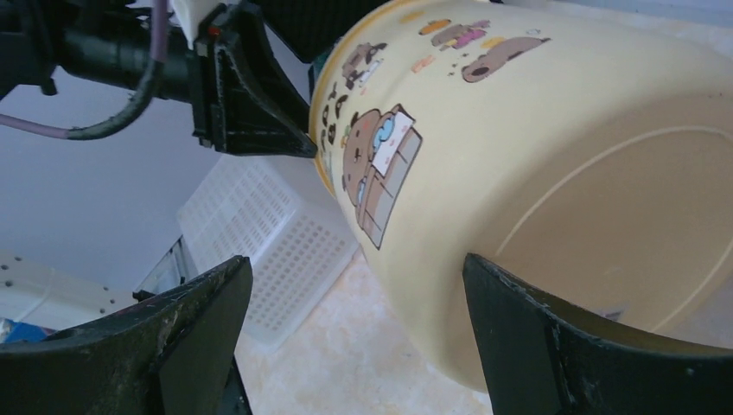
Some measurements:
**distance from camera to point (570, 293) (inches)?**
approx. 6.3 in

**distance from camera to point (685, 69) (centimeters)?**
approx. 12.3 cm

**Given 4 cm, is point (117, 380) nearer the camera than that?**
no

